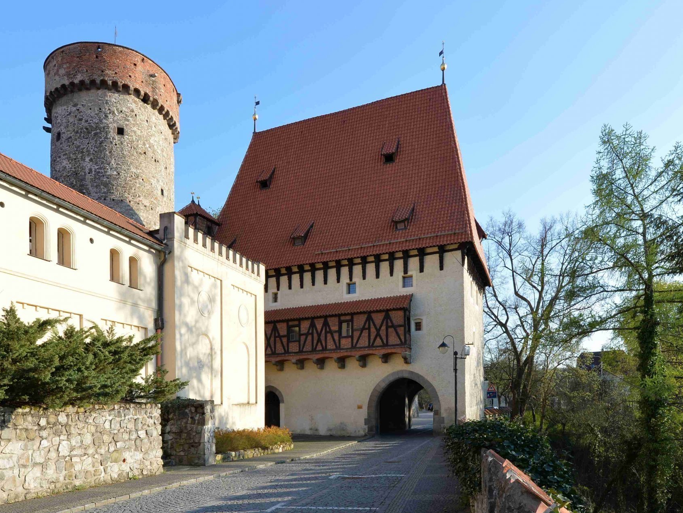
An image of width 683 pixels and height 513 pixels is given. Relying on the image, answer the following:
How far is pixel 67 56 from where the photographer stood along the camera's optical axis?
2984 centimetres

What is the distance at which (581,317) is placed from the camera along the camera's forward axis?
21.6 meters

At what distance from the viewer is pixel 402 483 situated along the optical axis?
1180 cm

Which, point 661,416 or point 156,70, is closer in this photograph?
point 661,416

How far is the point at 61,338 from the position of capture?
1067 cm

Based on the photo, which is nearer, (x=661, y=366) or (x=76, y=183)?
(x=661, y=366)

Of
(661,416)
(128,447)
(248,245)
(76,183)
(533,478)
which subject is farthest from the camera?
(248,245)

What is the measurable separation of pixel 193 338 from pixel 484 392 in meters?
21.7

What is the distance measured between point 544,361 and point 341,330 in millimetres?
11328

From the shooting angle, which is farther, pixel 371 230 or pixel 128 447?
pixel 371 230

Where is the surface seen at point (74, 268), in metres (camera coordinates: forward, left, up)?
(15.53, 6.73, -0.30)

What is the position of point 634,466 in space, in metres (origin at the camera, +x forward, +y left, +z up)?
(19.53, -9.07, -6.51)

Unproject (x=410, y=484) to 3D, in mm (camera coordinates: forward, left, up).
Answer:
(11518, -1282, -4234)

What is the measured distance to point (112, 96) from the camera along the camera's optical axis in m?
29.9

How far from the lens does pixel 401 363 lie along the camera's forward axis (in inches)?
1143

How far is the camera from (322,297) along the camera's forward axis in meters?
31.3

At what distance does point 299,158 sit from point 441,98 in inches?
348

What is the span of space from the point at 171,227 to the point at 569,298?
43.8 ft

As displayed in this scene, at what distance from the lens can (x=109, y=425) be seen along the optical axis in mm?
11798

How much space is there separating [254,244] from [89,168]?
9.41 meters

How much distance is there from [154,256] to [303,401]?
14494 millimetres

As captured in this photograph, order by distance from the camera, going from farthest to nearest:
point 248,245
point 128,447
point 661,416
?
point 248,245, point 661,416, point 128,447

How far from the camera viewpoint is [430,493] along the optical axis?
1030 cm
